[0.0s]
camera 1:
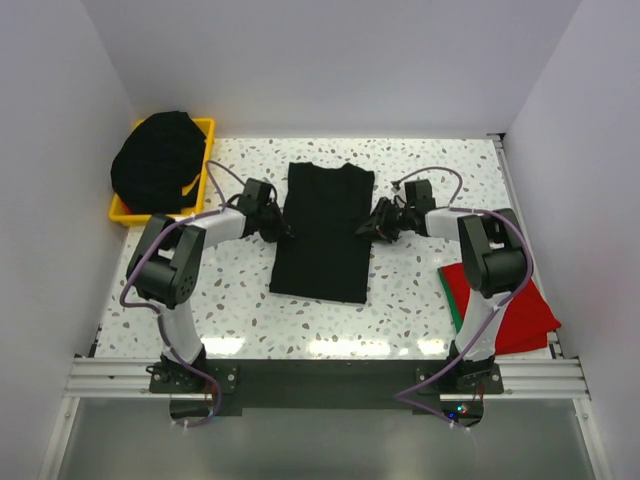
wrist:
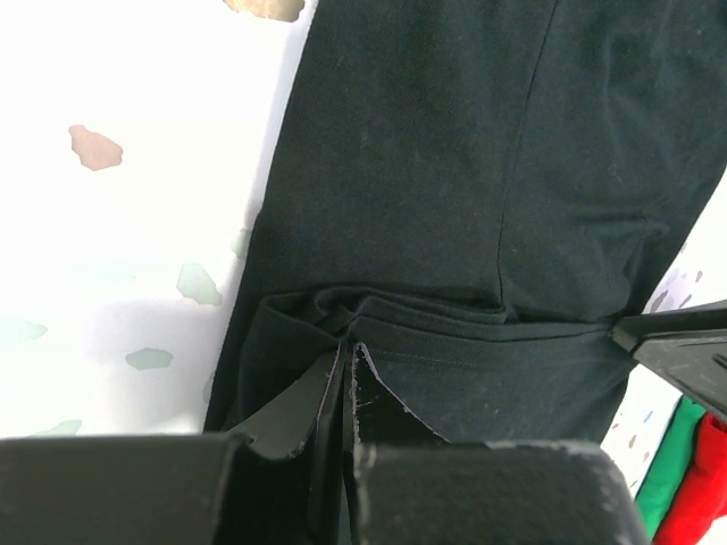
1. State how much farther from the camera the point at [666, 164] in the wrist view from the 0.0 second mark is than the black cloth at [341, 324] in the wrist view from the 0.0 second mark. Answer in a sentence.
Relative to the camera, the point at [666, 164] in the wrist view from the 0.0 second mark is deeper than the black cloth at [341, 324] in the wrist view from the 0.0 second mark by 8.6 cm.
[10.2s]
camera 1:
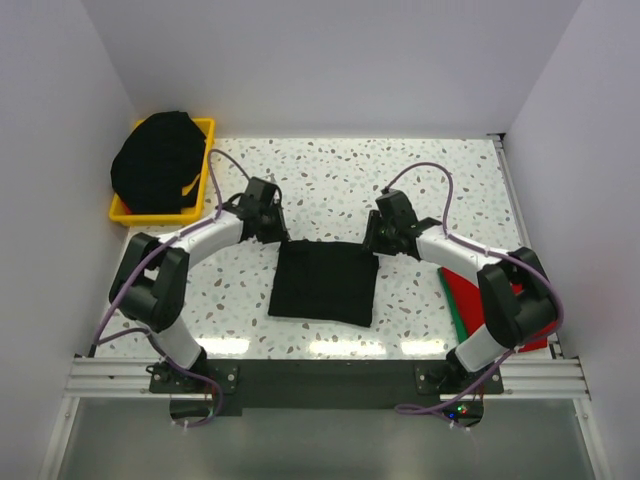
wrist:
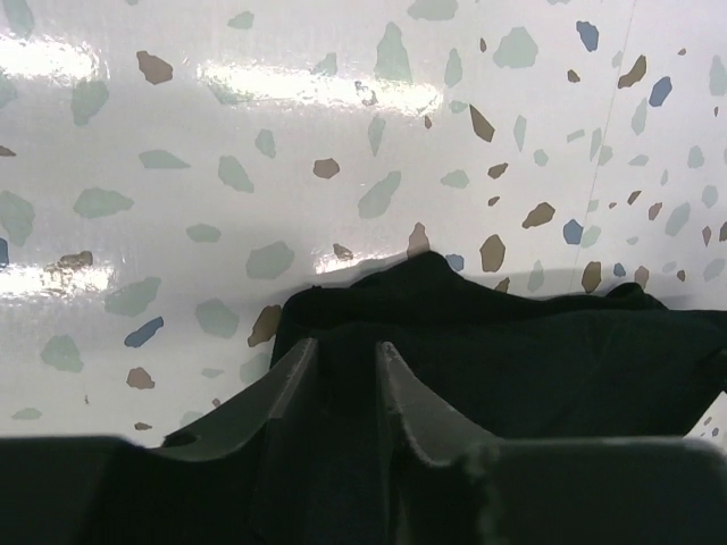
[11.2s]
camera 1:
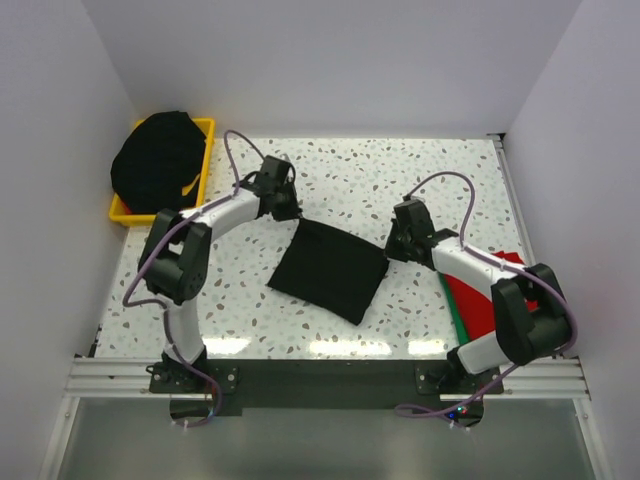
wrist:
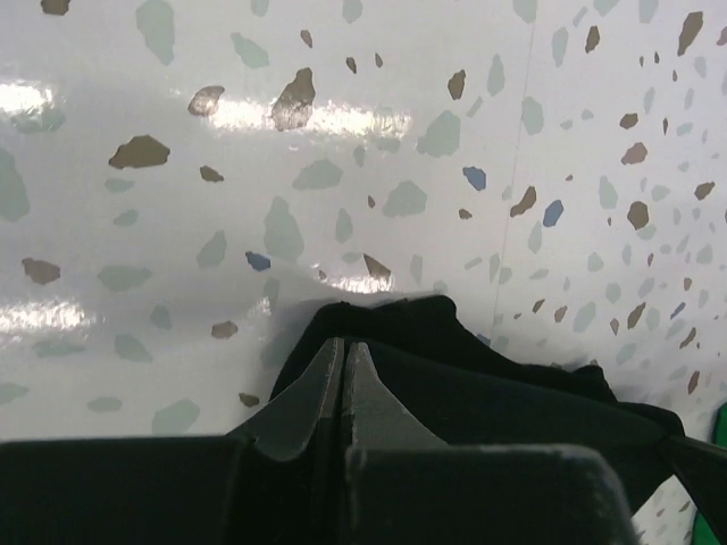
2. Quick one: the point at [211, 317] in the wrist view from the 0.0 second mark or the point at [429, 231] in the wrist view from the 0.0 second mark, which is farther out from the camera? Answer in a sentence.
Between the point at [429, 231] in the wrist view from the 0.0 second mark and the point at [211, 317] in the wrist view from the 0.0 second mark, the greater distance from the camera belongs to the point at [429, 231] in the wrist view from the 0.0 second mark.
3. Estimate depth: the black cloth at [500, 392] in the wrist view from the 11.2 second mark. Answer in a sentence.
The camera is separated from the black cloth at [500, 392] in the wrist view from the 11.2 second mark by 23.2 cm.
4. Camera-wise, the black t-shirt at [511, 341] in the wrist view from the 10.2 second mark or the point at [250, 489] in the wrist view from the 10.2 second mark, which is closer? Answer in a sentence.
Between the black t-shirt at [511, 341] in the wrist view from the 10.2 second mark and the point at [250, 489] in the wrist view from the 10.2 second mark, the lens is nearest to the point at [250, 489] in the wrist view from the 10.2 second mark.
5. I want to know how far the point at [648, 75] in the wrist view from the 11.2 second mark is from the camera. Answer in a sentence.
The camera is separated from the point at [648, 75] in the wrist view from the 11.2 second mark by 23.8 cm.
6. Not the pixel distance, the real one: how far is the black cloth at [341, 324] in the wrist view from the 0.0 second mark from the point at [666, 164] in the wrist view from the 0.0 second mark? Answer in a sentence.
The vector from the black cloth at [341, 324] in the wrist view from the 0.0 second mark to the point at [666, 164] in the wrist view from the 0.0 second mark has a length of 20.4 cm.
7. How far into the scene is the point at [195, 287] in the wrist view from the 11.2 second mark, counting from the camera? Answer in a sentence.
The distance between the camera and the point at [195, 287] in the wrist view from the 11.2 second mark comes out to 17.2 cm.
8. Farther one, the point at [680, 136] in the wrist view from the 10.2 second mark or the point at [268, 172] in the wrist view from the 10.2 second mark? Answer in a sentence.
When the point at [680, 136] in the wrist view from the 10.2 second mark and the point at [268, 172] in the wrist view from the 10.2 second mark are compared by camera distance, the farther is the point at [680, 136] in the wrist view from the 10.2 second mark.
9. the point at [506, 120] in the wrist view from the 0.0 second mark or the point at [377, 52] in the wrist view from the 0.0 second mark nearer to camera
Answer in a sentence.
In the comparison between the point at [506, 120] in the wrist view from the 0.0 second mark and the point at [377, 52] in the wrist view from the 0.0 second mark, the closer to the camera is the point at [377, 52] in the wrist view from the 0.0 second mark.
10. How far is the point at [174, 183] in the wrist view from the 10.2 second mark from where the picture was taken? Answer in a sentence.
Relative to the camera, the point at [174, 183] in the wrist view from the 10.2 second mark sits at a depth of 15.4 cm.
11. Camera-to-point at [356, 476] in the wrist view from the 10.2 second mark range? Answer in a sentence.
Judging by eye, the point at [356, 476] in the wrist view from the 10.2 second mark is 19.8 cm from the camera.
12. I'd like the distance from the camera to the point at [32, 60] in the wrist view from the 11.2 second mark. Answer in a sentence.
The depth at the point at [32, 60] in the wrist view from the 11.2 second mark is 13.4 cm.
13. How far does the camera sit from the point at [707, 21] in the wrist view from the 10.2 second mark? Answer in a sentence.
From where the picture was taken, the point at [707, 21] in the wrist view from the 10.2 second mark is about 21.6 cm away.
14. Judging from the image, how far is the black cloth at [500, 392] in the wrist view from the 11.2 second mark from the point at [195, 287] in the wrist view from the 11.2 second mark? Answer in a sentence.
Taking depth into account, the black cloth at [500, 392] in the wrist view from the 11.2 second mark and the point at [195, 287] in the wrist view from the 11.2 second mark are 15.9 cm apart.
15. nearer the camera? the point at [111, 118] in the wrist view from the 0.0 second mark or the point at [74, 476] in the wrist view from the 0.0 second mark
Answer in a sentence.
Measured from the camera, the closer of the point at [111, 118] in the wrist view from the 0.0 second mark and the point at [74, 476] in the wrist view from the 0.0 second mark is the point at [74, 476] in the wrist view from the 0.0 second mark.
